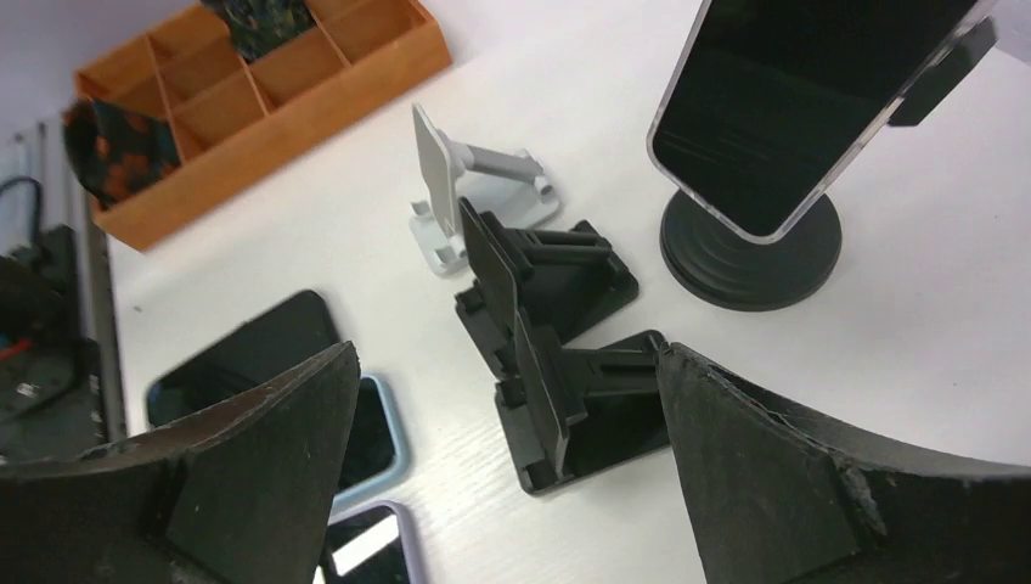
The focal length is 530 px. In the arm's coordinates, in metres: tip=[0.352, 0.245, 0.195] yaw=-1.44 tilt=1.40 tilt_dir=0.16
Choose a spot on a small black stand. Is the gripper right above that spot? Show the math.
Small black stand: pixel (578, 404)
Spot straight below the gripper: (555, 441)
Gap right in the image ~ 0.012 m
Gap up in the image ~ 0.016 m
Image right, in the arm's axes = (cos(yaw), sin(yaw)) = (cos(-1.44), sin(-1.44)) = (0.130, -0.991)
Image up, in the arm's axes = (-sin(yaw), cos(yaw)) = (0.991, 0.130)
Move = gap right * image right + gap up * image up = 0.012 * (0.130, -0.991) + 0.016 * (0.991, 0.130) = (0.017, -0.010) m
Goal = tip + move = (0.352, 0.245) + (0.017, -0.010) = (0.369, 0.235) m
Length of the move = sqrt(0.017**2 + (-0.010)**2) = 0.01972 m
Lined up (within 0.02 m)? 0.01972 < 0.02, so yes
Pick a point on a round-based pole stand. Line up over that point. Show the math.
Round-based pole stand: pixel (745, 276)
Spot straight below the gripper: (555, 441)
Gap right in the image ~ 0.117 m
Gap up in the image ~ 0.113 m
Image right, in the arm's axes = (cos(yaw), sin(yaw)) = (cos(-1.44), sin(-1.44)) = (0.130, -0.991)
Image up, in the arm's axes = (-sin(yaw), cos(yaw)) = (0.991, 0.130)
Move = gap right * image right + gap up * image up = 0.117 * (0.130, -0.991) + 0.113 * (0.991, 0.130) = (0.127, -0.101) m
Goal = tip + move = (0.352, 0.245) + (0.127, -0.101) = (0.479, 0.144) m
Length of the move = sqrt(0.127**2 + (-0.101)**2) = 0.162 m
Lined up before moving (within 0.02 m)? 0.162 >= 0.02, so no
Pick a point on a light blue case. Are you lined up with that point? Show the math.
Light blue case: pixel (373, 486)
Spot straight below the gripper: (555, 441)
Gap right in the image ~ -0.123 m
Gap up in the image ~ -0.003 m
Image right, in the arm's axes = (cos(yaw), sin(yaw)) = (cos(-1.44), sin(-1.44)) = (0.130, -0.991)
Image up, in the arm's axes = (-sin(yaw), cos(yaw)) = (0.991, 0.130)
Move = gap right * image right + gap up * image up = -0.123 * (0.130, -0.991) + (-0.003) * (0.991, 0.130) = (-0.019, 0.122) m
Goal = tip + move = (0.352, 0.245) + (-0.019, 0.122) = (0.333, 0.367) m
Length of the move = sqrt((-0.019)**2 + 0.122**2) = 0.123 m
Lined up (within 0.02 m)? 0.123 >= 0.02, so no
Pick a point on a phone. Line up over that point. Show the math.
Phone: pixel (796, 73)
Spot straight below the gripper: (555, 441)
Gap right in the image ~ 0.101 m
Gap up in the image ~ 0.097 m
Image right, in the arm's axes = (cos(yaw), sin(yaw)) = (cos(-1.44), sin(-1.44)) = (0.130, -0.991)
Image up, in the arm's axes = (-sin(yaw), cos(yaw)) = (0.991, 0.130)
Move = gap right * image right + gap up * image up = 0.101 * (0.130, -0.991) + 0.097 * (0.991, 0.130) = (0.109, -0.087) m
Goal = tip + move = (0.352, 0.245) + (0.109, -0.087) = (0.461, 0.158) m
Length of the move = sqrt(0.109**2 + (-0.087)**2) = 0.139 m
Lined up before moving (within 0.02 m)? 0.139 >= 0.02, so no
